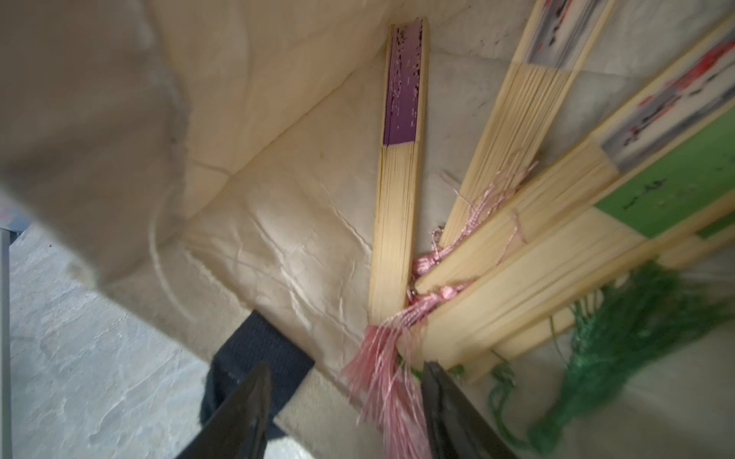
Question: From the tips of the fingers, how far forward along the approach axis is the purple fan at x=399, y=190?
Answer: Something like 9 cm.

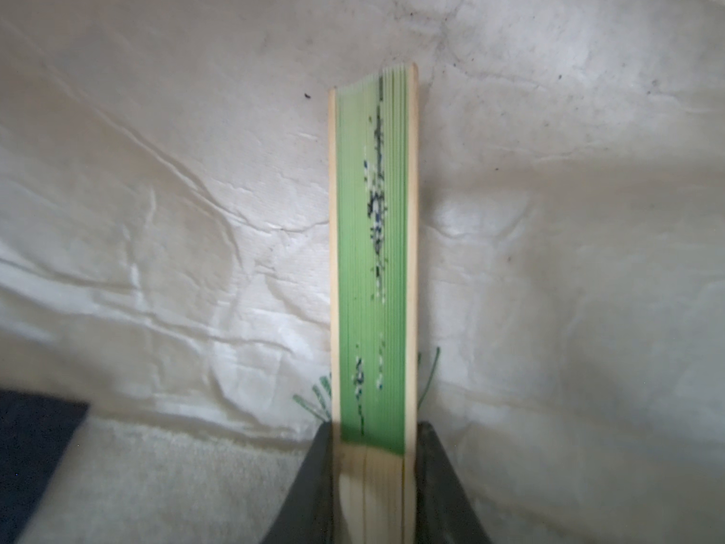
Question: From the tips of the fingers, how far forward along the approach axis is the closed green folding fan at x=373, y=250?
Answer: Something like 2 cm.

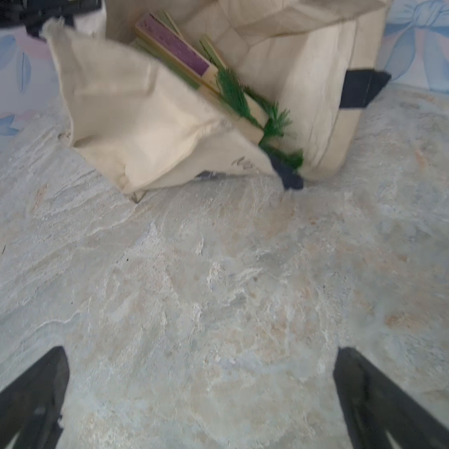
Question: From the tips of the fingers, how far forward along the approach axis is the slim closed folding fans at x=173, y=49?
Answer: Something like 27 cm.

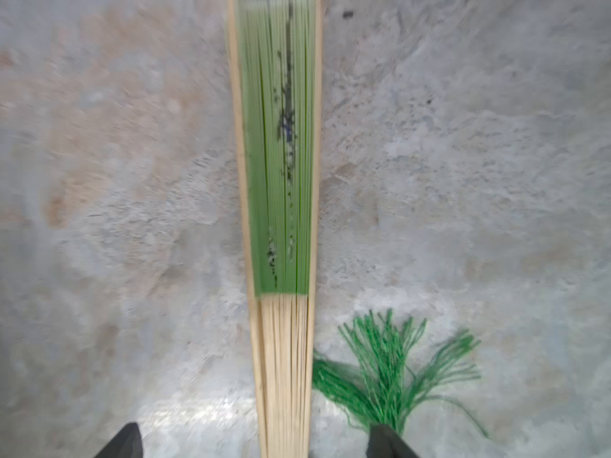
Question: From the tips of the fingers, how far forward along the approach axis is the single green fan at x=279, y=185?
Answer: Something like 5 cm.

